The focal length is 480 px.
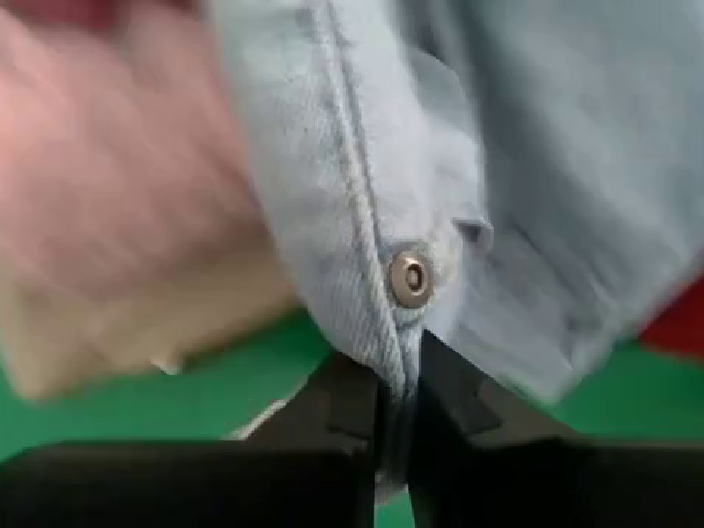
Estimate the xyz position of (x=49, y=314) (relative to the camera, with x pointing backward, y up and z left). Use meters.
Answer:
(-0.247, -0.027, 0.161)

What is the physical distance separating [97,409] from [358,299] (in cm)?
28.0

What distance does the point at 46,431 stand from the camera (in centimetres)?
28.3

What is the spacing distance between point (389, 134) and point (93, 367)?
0.851ft

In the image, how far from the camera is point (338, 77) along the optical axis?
7.5 centimetres

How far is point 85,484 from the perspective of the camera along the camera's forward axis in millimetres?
34

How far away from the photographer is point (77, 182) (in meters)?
0.201

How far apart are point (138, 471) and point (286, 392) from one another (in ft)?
0.994

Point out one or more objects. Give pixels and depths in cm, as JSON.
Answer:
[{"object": "metal rivet button", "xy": [411, 276], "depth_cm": 8.5}]

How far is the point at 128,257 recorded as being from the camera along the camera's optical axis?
23.4 centimetres

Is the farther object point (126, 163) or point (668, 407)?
point (668, 407)

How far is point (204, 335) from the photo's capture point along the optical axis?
27.9 cm

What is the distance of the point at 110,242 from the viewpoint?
0.224 metres

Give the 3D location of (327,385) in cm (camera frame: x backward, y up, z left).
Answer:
(-7.3, -1.9, 0.4)

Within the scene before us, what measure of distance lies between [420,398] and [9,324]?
25.9cm

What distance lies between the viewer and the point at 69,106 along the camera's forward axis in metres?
0.200

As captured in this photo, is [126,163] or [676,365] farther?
[676,365]

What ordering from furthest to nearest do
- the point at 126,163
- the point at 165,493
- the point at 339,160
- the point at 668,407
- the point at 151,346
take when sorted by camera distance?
1. the point at 668,407
2. the point at 151,346
3. the point at 126,163
4. the point at 339,160
5. the point at 165,493
